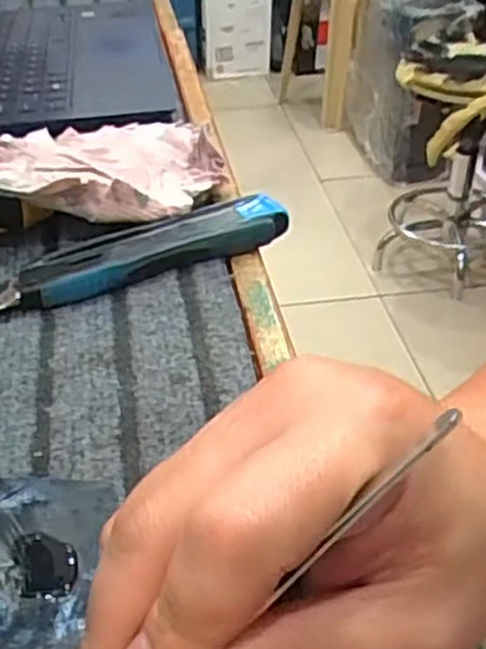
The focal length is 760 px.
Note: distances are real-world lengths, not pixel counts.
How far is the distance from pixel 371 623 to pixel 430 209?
1906 mm

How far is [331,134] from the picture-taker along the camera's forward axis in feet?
9.34

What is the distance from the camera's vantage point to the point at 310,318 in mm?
1867

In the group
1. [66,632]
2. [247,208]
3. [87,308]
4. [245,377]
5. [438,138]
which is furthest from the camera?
[438,138]

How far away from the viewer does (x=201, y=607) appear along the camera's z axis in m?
0.15

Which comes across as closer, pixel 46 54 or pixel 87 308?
pixel 87 308

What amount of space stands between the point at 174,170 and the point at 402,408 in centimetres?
32.9

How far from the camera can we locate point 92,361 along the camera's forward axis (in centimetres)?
34.3

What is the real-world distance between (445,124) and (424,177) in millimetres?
745

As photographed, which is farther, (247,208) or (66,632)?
(247,208)

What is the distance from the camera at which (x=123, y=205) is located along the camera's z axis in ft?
1.37

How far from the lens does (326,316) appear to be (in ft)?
6.15

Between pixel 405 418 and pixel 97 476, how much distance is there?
0.15m

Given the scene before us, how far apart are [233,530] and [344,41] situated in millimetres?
2725

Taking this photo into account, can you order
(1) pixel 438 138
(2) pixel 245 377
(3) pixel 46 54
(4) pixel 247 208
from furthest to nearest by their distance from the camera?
1. (1) pixel 438 138
2. (3) pixel 46 54
3. (4) pixel 247 208
4. (2) pixel 245 377

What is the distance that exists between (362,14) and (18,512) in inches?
99.34

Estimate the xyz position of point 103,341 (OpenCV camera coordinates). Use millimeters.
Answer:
(-65, 8, 354)

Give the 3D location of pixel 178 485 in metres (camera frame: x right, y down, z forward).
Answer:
(-0.015, 0.038, 0.177)

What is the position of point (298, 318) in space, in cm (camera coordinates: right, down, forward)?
(12.9, -0.7, 183.9)

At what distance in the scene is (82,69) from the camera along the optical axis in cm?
65.2

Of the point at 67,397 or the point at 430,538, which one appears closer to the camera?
the point at 430,538

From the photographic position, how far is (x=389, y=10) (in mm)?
2322

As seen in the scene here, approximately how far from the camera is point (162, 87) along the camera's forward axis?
0.64 m
